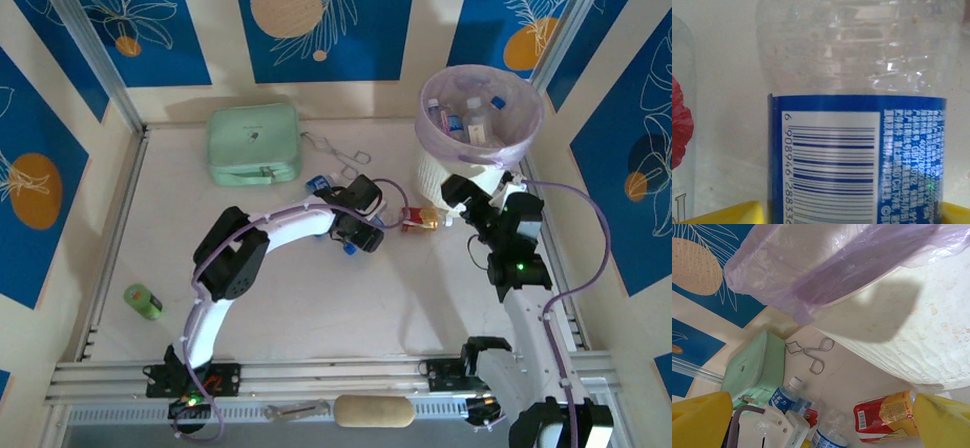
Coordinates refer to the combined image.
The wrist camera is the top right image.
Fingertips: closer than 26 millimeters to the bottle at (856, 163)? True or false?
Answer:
False.
